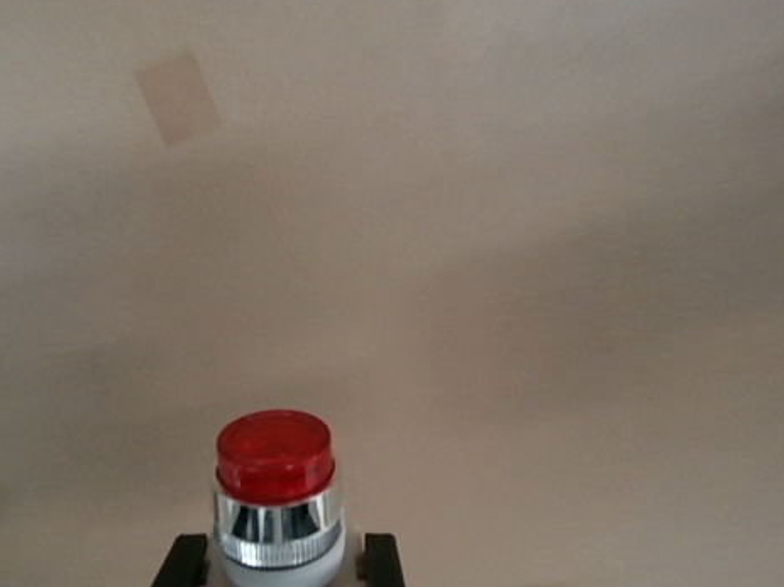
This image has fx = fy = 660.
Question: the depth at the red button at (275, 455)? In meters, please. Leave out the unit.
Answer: 0.131

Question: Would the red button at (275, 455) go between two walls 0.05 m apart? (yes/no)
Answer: Yes.

